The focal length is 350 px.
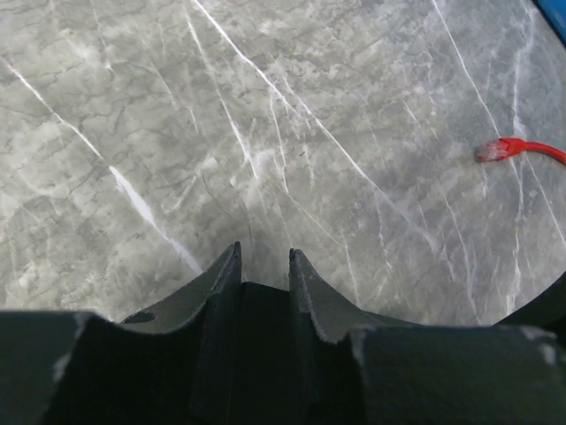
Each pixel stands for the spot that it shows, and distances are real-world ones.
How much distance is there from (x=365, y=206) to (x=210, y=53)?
0.399 ft

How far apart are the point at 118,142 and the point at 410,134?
0.175 m

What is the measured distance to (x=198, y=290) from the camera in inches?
3.74

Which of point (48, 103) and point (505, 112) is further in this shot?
point (505, 112)

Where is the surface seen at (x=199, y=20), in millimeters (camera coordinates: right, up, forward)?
(-46, 109, 192)

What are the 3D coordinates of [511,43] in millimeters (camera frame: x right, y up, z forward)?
(198, 147, 296)

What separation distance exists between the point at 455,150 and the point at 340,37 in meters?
0.109

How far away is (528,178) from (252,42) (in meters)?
0.223

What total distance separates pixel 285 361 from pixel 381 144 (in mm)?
139

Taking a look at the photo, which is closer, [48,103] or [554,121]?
[48,103]

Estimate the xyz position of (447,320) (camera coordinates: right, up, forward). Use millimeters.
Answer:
(97, -62, 200)

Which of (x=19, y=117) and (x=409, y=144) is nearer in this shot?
(x=19, y=117)

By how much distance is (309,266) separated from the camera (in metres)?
0.122

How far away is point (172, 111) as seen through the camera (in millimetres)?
174

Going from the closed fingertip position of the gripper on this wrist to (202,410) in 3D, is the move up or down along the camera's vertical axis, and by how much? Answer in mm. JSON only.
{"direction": "down", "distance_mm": 25}

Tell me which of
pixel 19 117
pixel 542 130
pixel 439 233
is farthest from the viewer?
pixel 542 130

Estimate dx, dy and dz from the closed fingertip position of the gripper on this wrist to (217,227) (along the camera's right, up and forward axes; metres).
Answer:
(-0.025, 0.012, 0.018)

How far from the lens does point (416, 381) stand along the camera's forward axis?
30mm

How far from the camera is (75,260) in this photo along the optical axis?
14.3 centimetres

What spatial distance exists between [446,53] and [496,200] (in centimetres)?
11.7

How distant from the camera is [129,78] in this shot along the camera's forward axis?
170 millimetres

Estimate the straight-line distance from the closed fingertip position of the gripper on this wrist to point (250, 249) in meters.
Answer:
0.023

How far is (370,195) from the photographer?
0.666 ft

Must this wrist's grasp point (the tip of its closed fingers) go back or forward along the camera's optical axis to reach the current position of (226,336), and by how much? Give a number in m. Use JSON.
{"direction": "back", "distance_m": 0.045}

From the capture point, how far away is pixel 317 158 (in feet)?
0.645

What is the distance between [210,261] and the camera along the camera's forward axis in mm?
162

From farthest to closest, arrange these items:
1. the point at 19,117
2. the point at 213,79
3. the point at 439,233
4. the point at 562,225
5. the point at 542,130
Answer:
the point at 542,130, the point at 562,225, the point at 439,233, the point at 213,79, the point at 19,117
